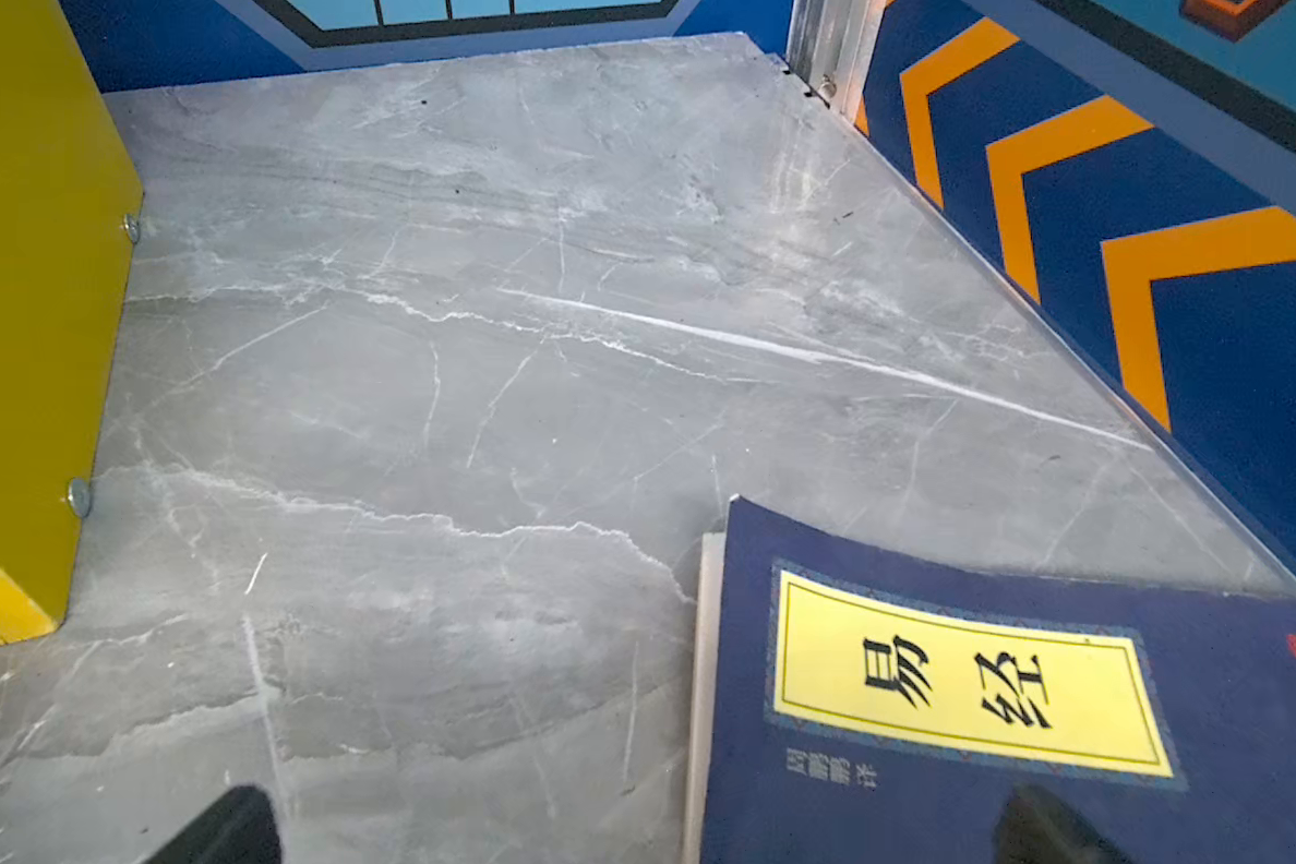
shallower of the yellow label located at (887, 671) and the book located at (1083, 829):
The book.
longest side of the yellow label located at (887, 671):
3.5 inches.
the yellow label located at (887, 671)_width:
1.2 inches.
